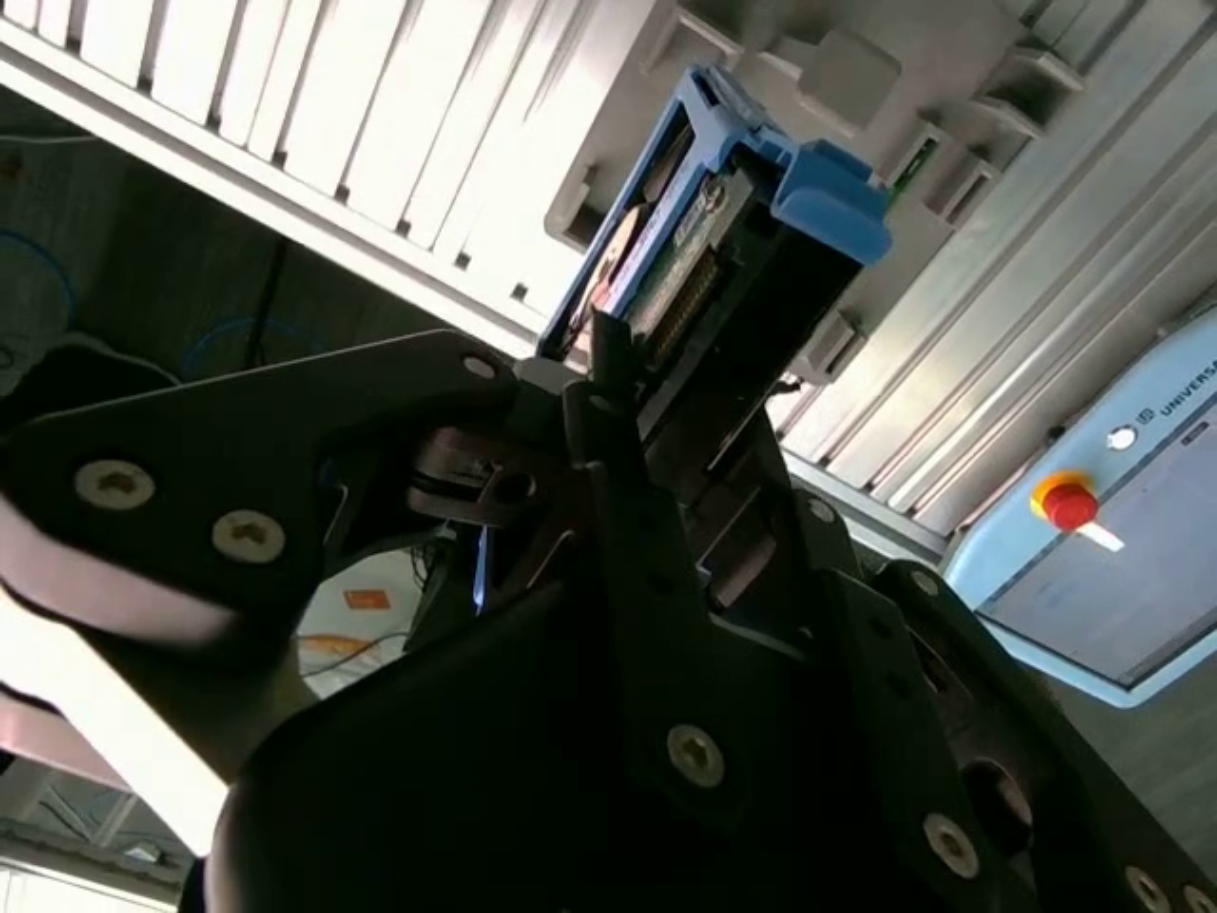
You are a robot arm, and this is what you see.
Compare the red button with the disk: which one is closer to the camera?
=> The disk.
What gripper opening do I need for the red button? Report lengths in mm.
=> 28 mm.
